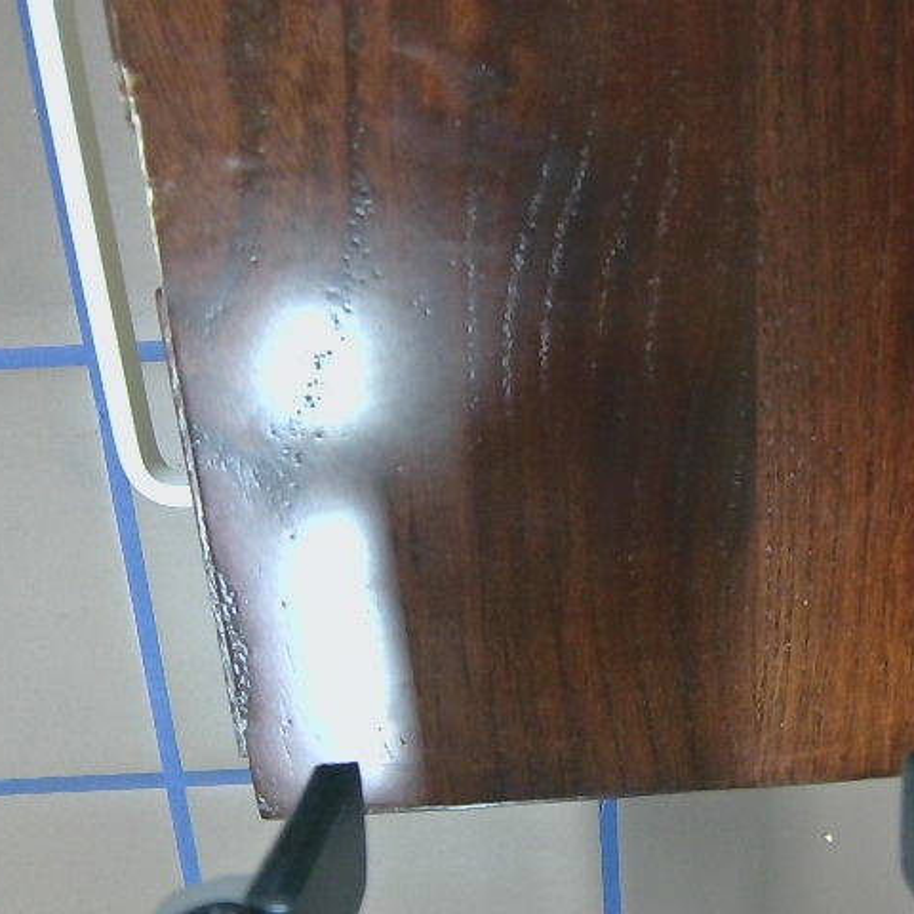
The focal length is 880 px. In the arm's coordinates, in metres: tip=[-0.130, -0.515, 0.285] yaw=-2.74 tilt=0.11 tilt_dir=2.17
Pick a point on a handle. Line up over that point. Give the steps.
Handle: pixel (54, 33)
Spot straight below the gripper: (597, 604)
Error right in the image ≈ -0.149 m
Error up in the image ≈ 0.159 m
Image right, in the arm's axes = (cos(yaw), sin(yaw)) = (cos(-2.74), sin(-2.74)) = (-0.920, -0.391)
Image up, in the arm's axes = (-sin(yaw), cos(yaw)) = (0.391, -0.920)
Move = error right · image right + error up · image up = -0.149 · (-0.920, -0.391) + 0.159 · (0.391, -0.920) = (0.199, -0.088) m
Target = tip + move = (-0.130, -0.515) + (0.199, -0.088) = (0.069, -0.603) m
Distance to move = √(0.199² + (-0.088)²) = 0.218 m
Already lined up (within 0.02 m)? 0.218 ≥ 0.02, so no
